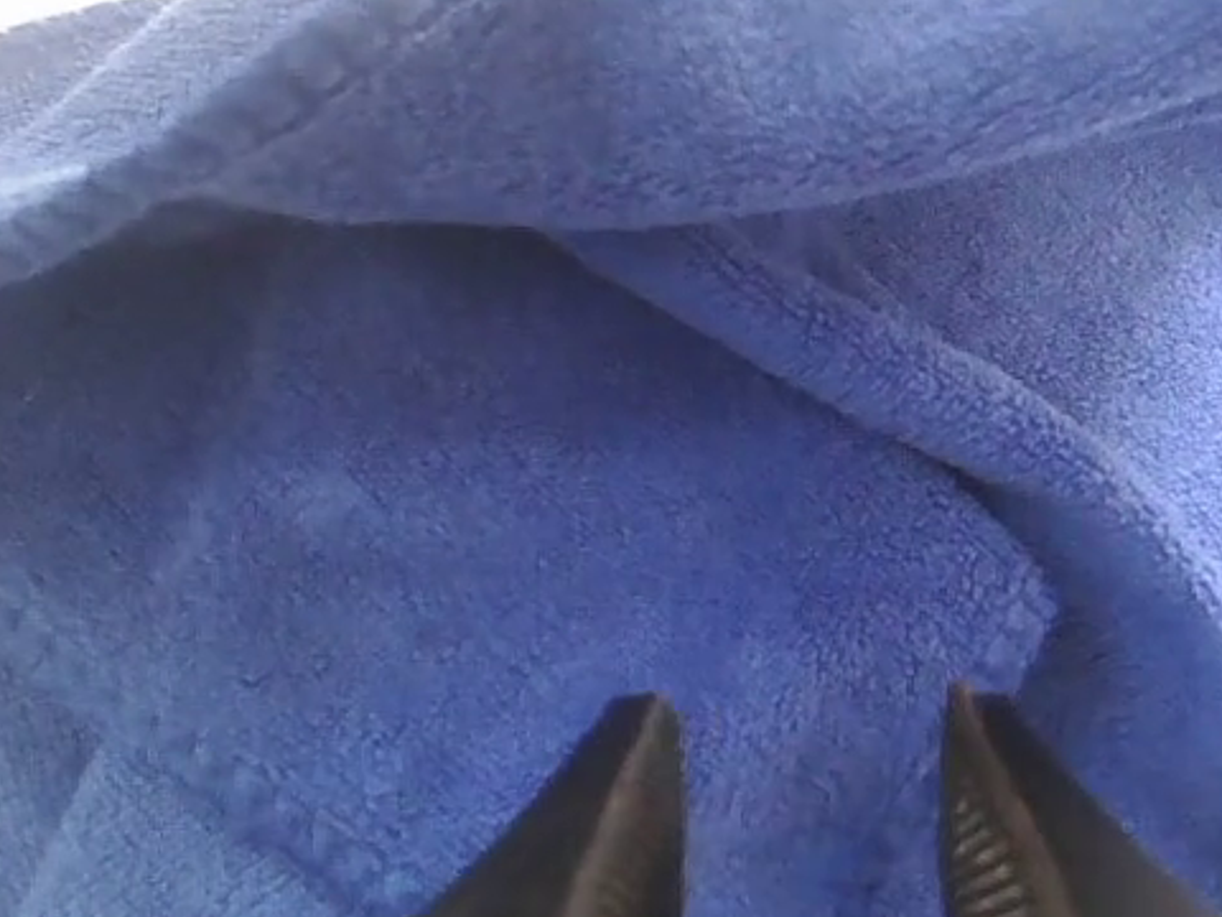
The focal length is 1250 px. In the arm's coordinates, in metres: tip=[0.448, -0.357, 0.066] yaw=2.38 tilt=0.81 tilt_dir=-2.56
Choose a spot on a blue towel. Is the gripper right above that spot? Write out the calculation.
Blue towel: at (782, 314)
Spot straight below the gripper: (731, 836)
Error right in the image ≈ 0.002 m
Error up in the image ≈ 0.063 m
Image right, in the arm's axes = (cos(yaw), sin(yaw)) = (cos(2.38), sin(2.38)) = (-0.724, 0.690)
Image up, in the arm's axes = (-sin(yaw), cos(yaw)) = (-0.690, -0.724)
Move = error right × image right + error up × image up = 0.002 × (-0.724, 0.690) + 0.063 × (-0.690, -0.724) = (-0.045, -0.044) m
Target = tip + move = (0.448, -0.357) + (-0.045, -0.044) = (0.403, -0.401) m
Length of the move = √((-0.045)² + (-0.044)²) = 0.063 m
Lined up (within 0.02 m)? 0.063 ≥ 0.02, so no
